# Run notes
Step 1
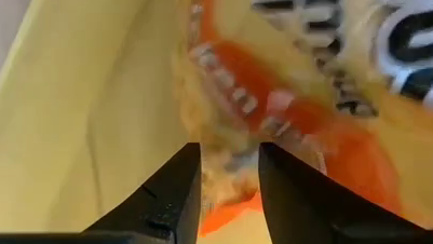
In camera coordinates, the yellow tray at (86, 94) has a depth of 13.8 centimeters.
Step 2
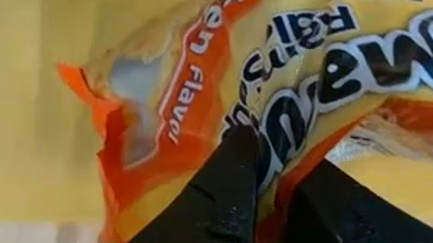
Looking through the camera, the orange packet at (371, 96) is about 8.2 centimeters away.
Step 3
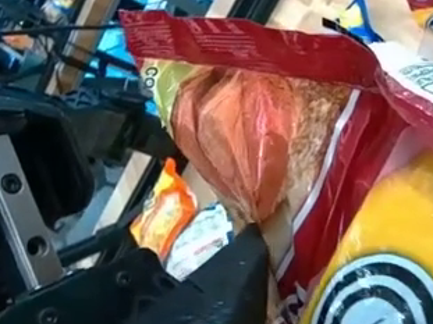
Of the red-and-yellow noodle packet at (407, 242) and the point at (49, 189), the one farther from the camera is the point at (49, 189).
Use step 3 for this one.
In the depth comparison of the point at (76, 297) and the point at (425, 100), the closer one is the point at (425, 100).
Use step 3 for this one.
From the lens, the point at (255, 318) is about 7.8 centimeters away.
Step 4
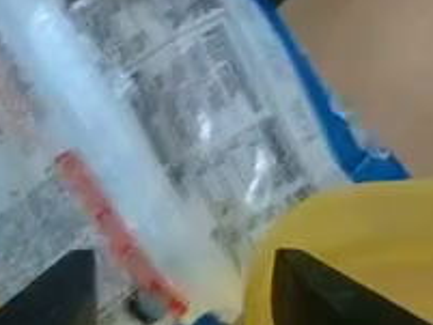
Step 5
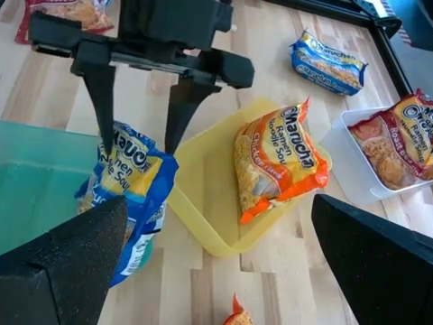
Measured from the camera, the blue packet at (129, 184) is 22.5 centimeters away.
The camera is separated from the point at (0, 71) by 36.3 centimeters.
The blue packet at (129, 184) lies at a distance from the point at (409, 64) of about 259.8 centimeters.
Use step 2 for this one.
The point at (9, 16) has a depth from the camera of 22.3 centimeters.
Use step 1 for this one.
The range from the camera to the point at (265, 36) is 7.8 centimeters.
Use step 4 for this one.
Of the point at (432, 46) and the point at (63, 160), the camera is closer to the point at (63, 160).
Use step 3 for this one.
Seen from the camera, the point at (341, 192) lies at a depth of 8.5 centimeters.
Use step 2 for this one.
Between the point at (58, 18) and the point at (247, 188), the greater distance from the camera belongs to the point at (58, 18).
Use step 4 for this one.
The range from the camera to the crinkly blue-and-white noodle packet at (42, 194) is 13.1 centimeters.
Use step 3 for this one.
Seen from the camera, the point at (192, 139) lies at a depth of 11.7 centimeters.
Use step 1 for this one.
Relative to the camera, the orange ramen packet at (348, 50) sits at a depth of 6.6 centimeters.
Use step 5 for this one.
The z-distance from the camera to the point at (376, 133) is 44.3 centimeters.
